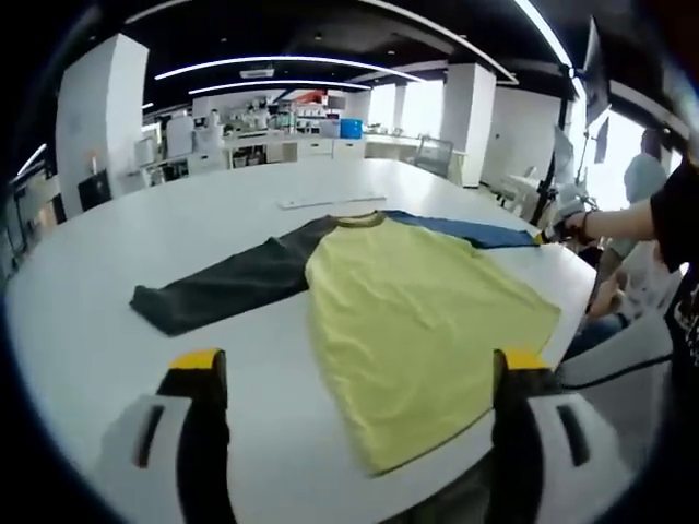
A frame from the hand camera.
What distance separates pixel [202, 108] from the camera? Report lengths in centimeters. Maybe 456.6 centimeters.
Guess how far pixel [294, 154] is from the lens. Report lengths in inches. Roughly 92.6 inches from the viewpoint.
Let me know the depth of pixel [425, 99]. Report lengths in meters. About 4.828 meters.
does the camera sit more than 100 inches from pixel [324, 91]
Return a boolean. True
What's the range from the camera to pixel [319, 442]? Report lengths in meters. The depth is 0.142 meters.
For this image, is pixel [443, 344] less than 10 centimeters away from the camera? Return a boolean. False
